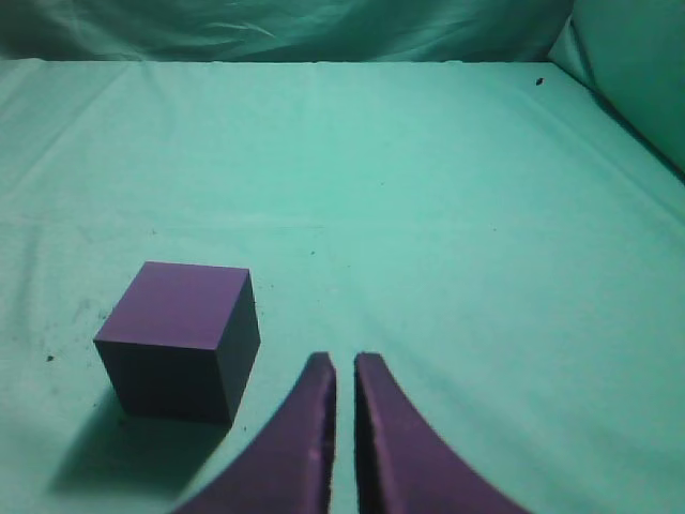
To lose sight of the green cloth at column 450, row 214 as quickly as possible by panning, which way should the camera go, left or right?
Left.
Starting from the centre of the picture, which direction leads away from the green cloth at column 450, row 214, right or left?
Left.
